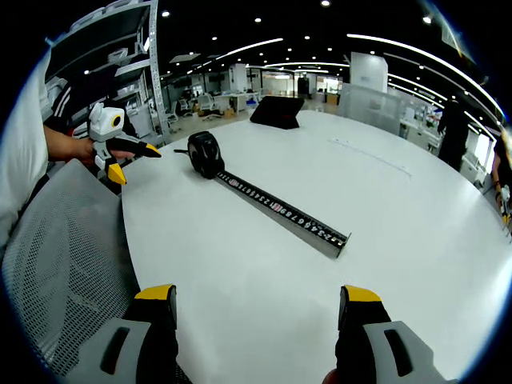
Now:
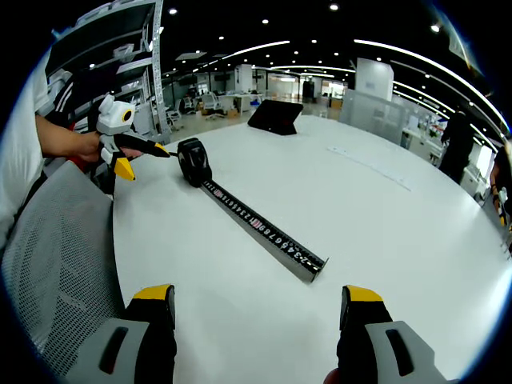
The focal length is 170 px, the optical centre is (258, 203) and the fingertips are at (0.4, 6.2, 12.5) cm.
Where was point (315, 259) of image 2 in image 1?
[338, 236]
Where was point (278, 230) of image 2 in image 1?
[299, 212]
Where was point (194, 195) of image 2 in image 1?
[207, 187]
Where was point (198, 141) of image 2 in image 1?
[209, 133]
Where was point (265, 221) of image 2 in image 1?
[285, 204]
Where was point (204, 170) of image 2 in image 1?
[217, 161]
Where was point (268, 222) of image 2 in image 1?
[288, 205]
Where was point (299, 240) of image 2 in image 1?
[319, 220]
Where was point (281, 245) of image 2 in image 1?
[304, 225]
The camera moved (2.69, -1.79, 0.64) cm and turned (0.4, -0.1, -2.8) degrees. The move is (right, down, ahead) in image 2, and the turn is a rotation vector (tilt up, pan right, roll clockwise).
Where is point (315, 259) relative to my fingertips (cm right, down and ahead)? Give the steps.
Same point in image 1: (338, 236)
Lens distortion: too large to triangulate
Estimated depth ≈ 16.7 cm
Right of the camera ≈ 6.1 cm
Down from the camera ≈ 6.1 cm
From the fingertips = (right, down, depth) - fingertips = (6.1, 6.1, 16.7) - (0.4, 6.2, 12.5) = (5.7, -0.1, 4.2) cm
If I closed now, would that point be between the fingertips? no
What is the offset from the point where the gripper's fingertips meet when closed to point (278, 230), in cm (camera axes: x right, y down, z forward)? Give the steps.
Same point in image 1: (299, 212)
Lens distortion: small
Corrected for the turn = (299, 212) rotated by (-0.4, 0.1, 2.8) degrees = (299, 215)
Disparity in x = 299 - 278 = 21 px
Pixels from centre = 299 - 258 = 41 px
Depth = (focal length × move right - pixels from centre × move ahead) / disparity = (170 × 2.69 - 41 × 0.64) / 21 = (457.3 - 26.24) / 21 = 431.06 / 21 = 20.5 cm
Right of the camera = (x - centre x) × depth / focal length = (278 - 258) × 20.5 / 170 = 2.4 cm
Down from the camera = (y - centre y) × depth / focal length = (230 - 203) × 20.5 / 170 = 3.3 cm
From the fingertips = (right, down, depth) - fingertips = (2.4, 3.3, 20.5) - (0.4, 6.2, 12.5) = (2.0, -2.9, 8.0) cm
If I closed now, would that point be between the fingertips? no
